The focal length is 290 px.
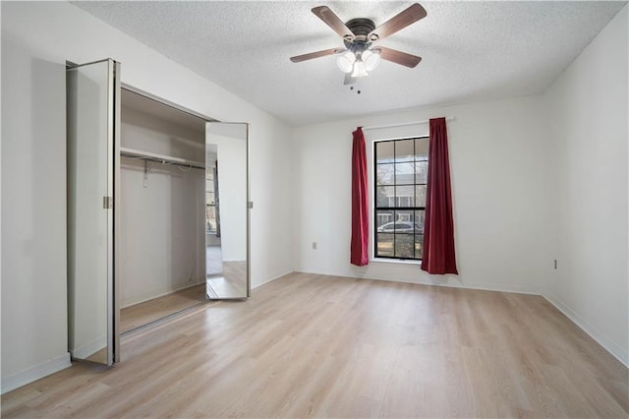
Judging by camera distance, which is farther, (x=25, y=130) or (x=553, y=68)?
(x=553, y=68)

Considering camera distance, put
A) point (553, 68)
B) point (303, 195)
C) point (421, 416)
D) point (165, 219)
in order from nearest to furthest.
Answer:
1. point (421, 416)
2. point (553, 68)
3. point (165, 219)
4. point (303, 195)

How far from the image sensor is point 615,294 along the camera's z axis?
7.47 ft

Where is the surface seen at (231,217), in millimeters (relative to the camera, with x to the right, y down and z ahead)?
(-1074, 108, 3746)

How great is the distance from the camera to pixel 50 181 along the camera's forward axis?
6.62 feet

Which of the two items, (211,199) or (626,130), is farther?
(211,199)

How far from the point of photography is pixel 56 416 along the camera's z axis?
5.21 ft

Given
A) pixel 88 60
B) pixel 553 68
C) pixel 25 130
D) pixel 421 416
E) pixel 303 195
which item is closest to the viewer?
pixel 421 416

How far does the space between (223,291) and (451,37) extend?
366 centimetres

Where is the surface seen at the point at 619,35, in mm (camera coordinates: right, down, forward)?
(2315, -1316, 2197)

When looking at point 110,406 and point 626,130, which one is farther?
point 626,130

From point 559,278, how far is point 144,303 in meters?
5.04

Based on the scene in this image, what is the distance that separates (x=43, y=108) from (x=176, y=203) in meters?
2.34

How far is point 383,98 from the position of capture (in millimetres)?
3984

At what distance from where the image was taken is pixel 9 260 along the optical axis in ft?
5.95

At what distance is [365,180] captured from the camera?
469 cm

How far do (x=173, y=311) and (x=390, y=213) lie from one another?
11.2 ft

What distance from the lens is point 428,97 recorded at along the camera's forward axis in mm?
3959

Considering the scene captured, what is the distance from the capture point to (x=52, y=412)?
5.32ft

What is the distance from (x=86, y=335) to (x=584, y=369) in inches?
142

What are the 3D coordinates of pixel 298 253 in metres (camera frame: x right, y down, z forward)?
(-0.30, 0.80, 5.29)

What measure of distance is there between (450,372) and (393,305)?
1436mm

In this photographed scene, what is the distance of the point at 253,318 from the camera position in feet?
10.0
